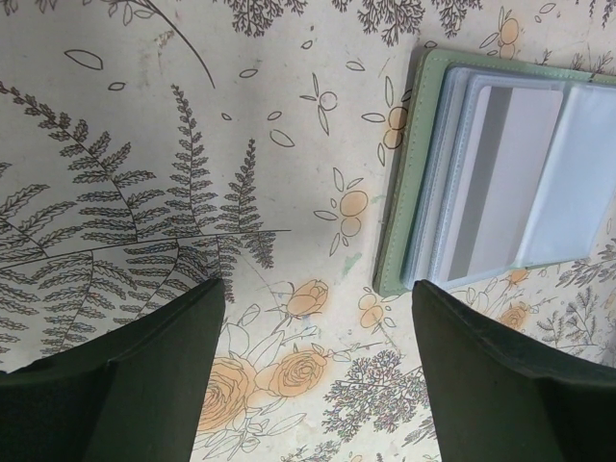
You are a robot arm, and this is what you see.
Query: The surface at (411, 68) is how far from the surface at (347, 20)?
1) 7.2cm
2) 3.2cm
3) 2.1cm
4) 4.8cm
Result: 2)
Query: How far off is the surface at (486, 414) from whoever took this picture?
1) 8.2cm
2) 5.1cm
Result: 1)
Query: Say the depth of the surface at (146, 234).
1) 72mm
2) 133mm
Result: 2)
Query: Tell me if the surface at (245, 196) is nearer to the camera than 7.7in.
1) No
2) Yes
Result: 2)
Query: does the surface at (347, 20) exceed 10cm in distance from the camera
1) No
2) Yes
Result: 2)
